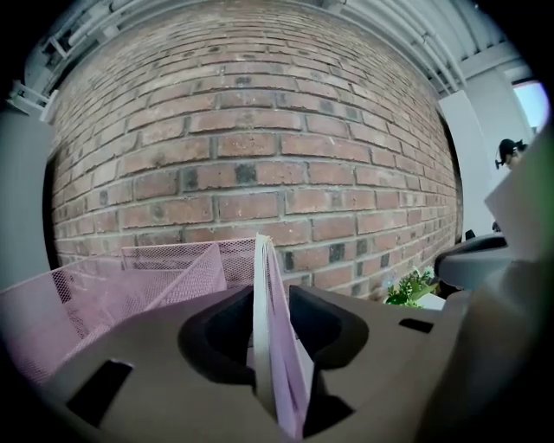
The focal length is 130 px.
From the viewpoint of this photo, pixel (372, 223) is 0.289 meters away.
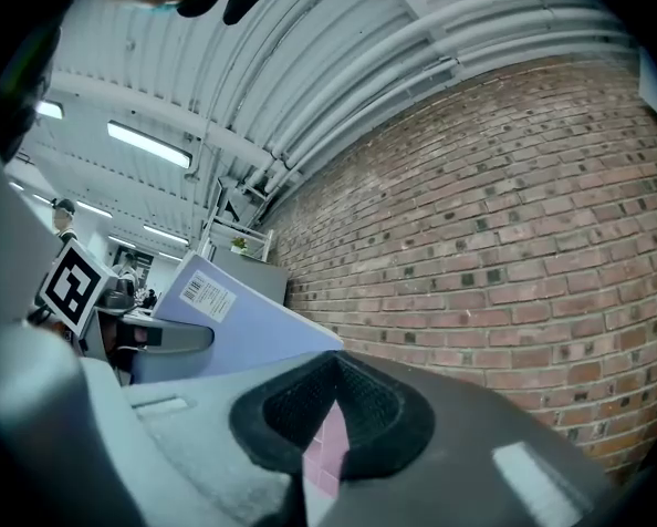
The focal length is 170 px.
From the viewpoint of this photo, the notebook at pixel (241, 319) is 0.195 meters away.
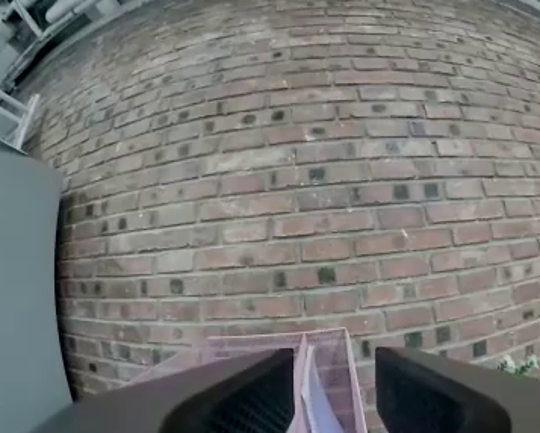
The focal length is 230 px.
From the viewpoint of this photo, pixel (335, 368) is 0.423 meters away.
